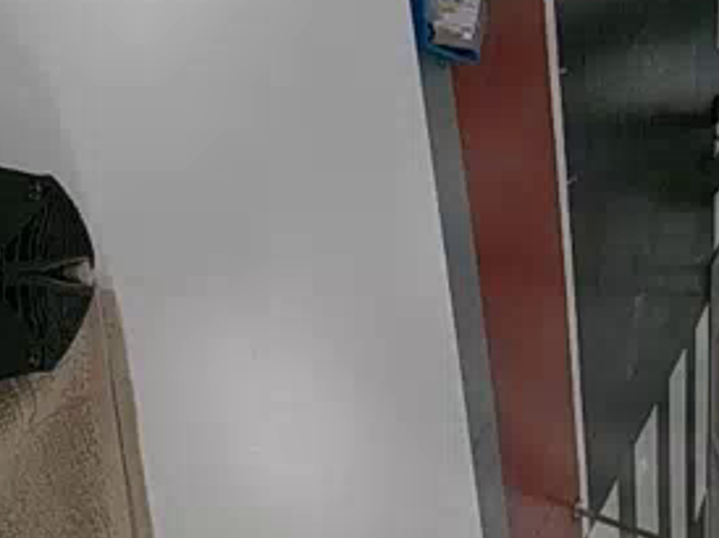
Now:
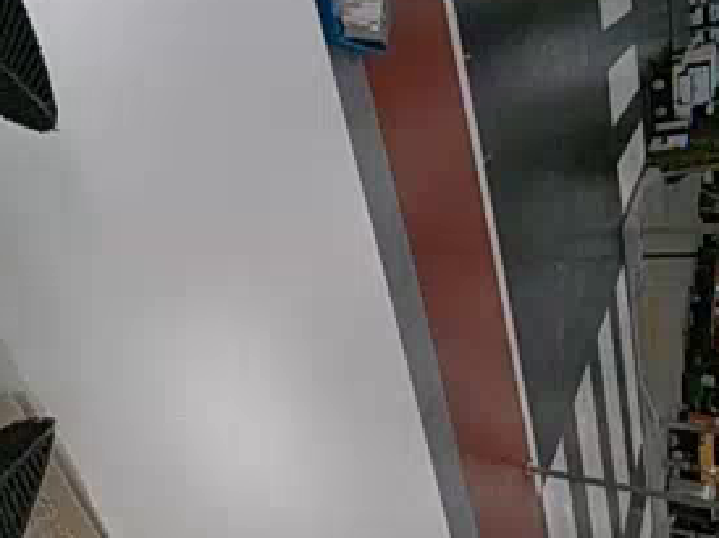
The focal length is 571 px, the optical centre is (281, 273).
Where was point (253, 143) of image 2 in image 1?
[325, 190]
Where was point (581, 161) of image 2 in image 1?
[674, 189]
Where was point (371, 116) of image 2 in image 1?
[452, 126]
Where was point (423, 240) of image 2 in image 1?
[493, 260]
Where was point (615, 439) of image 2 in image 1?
[675, 490]
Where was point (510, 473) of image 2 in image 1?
[556, 513]
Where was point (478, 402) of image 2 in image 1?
[531, 434]
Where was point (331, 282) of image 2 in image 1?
[397, 347]
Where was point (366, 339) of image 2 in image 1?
[427, 411]
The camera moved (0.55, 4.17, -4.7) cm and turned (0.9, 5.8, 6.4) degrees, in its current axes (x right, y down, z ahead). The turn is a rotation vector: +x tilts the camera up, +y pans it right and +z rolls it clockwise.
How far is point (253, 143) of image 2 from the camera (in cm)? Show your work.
Same point in image 1: (325, 190)
Lens distortion: small
With the camera's turn undone = (325, 190) rotated by (-0.9, -5.8, -6.4) degrees = (258, 198)
Shift in y = 198 − 143 = 55 px
Pixels from centre = 198 − 273 = -75 px
Depth = (focal length × move down − pixels from centre × move ahead) / shift = (571 × 4.17 − (-75) × (-4.7)) / 55 = (2381.07 − 352.5) / 55 = 2028.57 / 55 = 36.9 cm
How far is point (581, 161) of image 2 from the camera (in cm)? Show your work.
Same point in image 1: (674, 189)
Lens distortion: small
With the camera's turn undone = (674, 189) rotated by (-0.9, -5.8, -6.4) degrees = (583, 165)
Shift in y = 165 − 161 = 4 px, too small to triangulate
Estimated depth ≈ 451.7 cm
